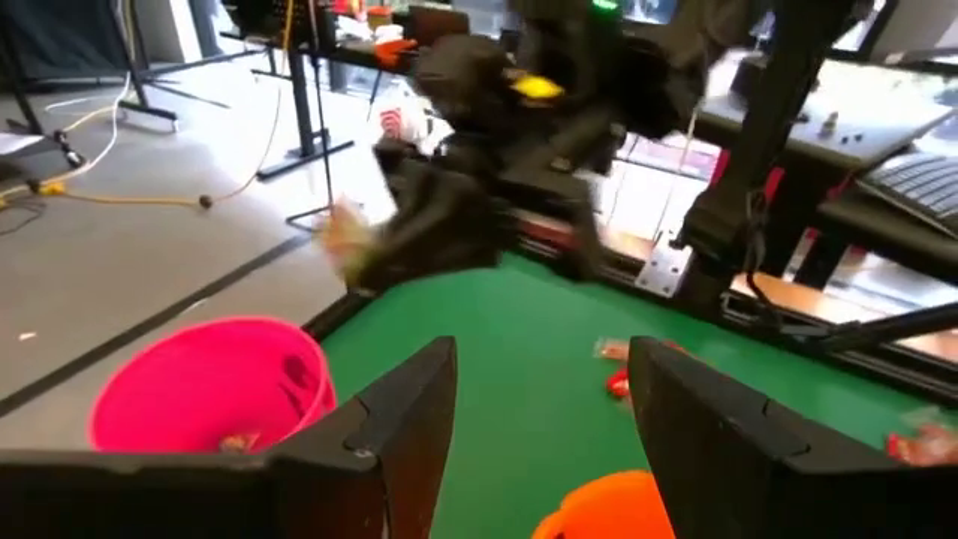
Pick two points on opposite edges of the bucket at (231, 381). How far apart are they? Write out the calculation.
True size ~ 14.6 cm
Edges: (106, 386), (332, 383)
Apparent size = sqrt((332 - 106)**2 + (386 - 383)**2) = 226 px
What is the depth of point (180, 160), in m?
2.768
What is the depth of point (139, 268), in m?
1.956
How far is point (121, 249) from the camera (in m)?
2.051
